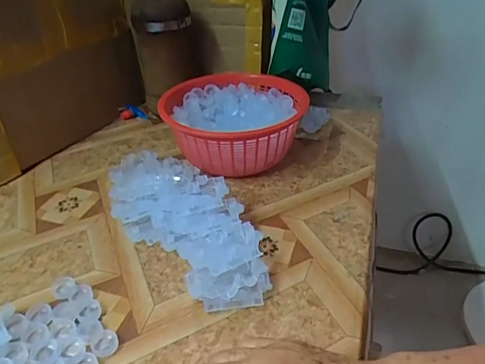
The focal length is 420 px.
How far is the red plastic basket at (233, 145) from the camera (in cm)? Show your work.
Opposite edges: (157, 106), (309, 106)
Real size: about 20.6 cm
Size in pixels = 309 - 157 = 152 px
Depth = focal length * real size / size in pixels = 420 * 20.6 / 152 = 56.9 cm
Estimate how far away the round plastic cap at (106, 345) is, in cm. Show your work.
Opposite edges: (115, 332), (95, 355)
Real size: about 2.4 cm
Size in pixels = sqrt((115 - 95)^2 + (355 - 332)^2) = 30 px
Depth = focal length * real size / size in pixels = 420 * 2.4 / 30 = 33.6 cm
